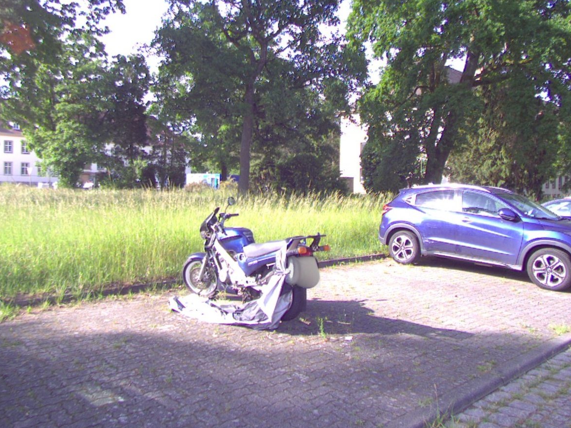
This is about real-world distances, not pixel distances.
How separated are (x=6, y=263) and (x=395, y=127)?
1093 inches

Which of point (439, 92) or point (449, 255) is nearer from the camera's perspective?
point (449, 255)

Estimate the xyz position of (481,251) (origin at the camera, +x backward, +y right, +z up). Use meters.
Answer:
(-8.95, 3.41, -0.62)

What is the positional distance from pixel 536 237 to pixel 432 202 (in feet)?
6.96

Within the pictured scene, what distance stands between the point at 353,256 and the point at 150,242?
13.9 ft

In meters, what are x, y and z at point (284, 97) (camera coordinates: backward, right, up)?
(-21.62, -0.06, 5.02)

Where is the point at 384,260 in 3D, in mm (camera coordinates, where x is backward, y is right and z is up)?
(-10145, 1991, -895)

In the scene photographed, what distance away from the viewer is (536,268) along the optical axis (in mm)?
8390

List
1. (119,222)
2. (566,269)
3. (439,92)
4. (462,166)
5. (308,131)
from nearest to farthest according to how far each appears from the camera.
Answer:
(119,222) < (566,269) < (439,92) < (308,131) < (462,166)

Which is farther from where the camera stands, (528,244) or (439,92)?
(439,92)

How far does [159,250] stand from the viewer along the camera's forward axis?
24.7ft

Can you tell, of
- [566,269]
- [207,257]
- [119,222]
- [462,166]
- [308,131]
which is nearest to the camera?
[207,257]

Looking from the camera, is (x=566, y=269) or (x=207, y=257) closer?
(x=207, y=257)

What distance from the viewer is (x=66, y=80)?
45222 millimetres

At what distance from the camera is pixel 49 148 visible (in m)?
44.0

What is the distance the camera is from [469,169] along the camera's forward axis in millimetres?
47597

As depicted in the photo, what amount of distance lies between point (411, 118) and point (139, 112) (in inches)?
1290

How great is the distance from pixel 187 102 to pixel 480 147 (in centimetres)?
3110

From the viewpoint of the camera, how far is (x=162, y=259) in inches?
293

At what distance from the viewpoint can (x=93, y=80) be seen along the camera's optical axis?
153 ft

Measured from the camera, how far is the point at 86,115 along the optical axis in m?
46.7

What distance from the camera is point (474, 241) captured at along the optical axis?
8967 millimetres

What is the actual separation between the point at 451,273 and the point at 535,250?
1.37 metres
